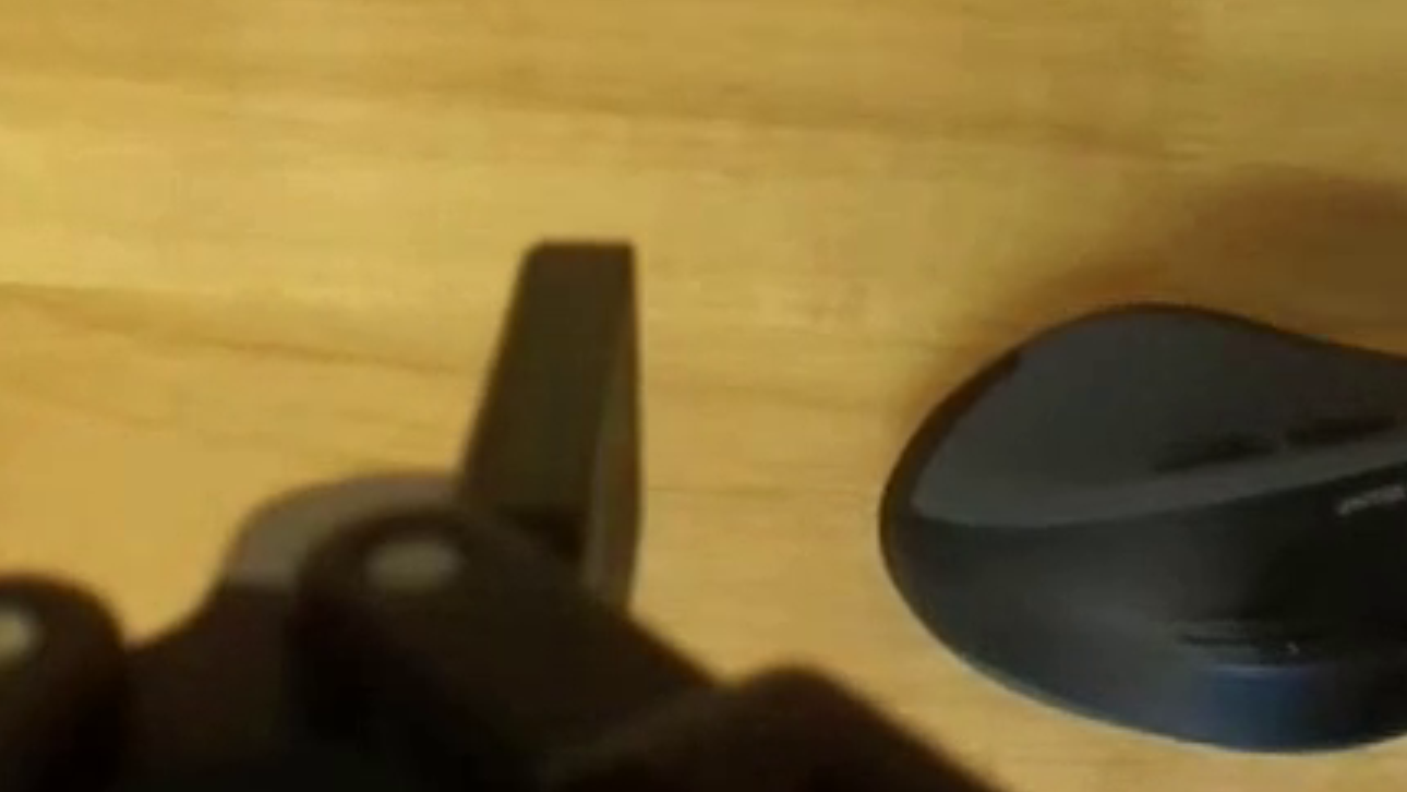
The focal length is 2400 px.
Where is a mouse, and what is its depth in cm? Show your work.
Position in the image: (1228, 551)
Endpoints: (1187, 744), (1271, 327)
Span in pixels = sqrt((1271 - 1187)^2 + (744 - 327)^2) = 425 px
Real span ≈ 6.4 cm
Distance = focal length * real span / span in pixels = 2400 * 6.4 / 425 = 36.1 cm
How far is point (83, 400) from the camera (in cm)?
40.5
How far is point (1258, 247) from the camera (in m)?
0.363
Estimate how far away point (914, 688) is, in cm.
40.9
